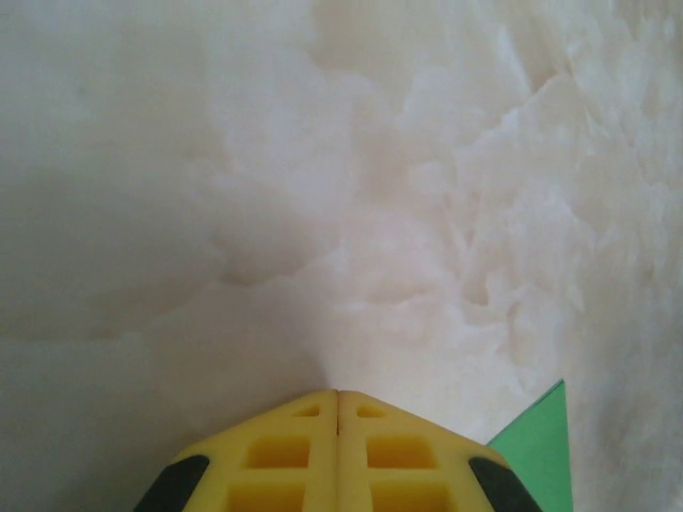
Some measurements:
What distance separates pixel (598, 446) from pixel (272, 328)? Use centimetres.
18.4cm
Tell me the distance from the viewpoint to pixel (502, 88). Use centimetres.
13.1cm
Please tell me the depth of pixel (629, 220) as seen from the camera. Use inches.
7.8in
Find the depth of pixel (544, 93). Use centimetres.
14.7cm
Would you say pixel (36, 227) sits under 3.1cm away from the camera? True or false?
False
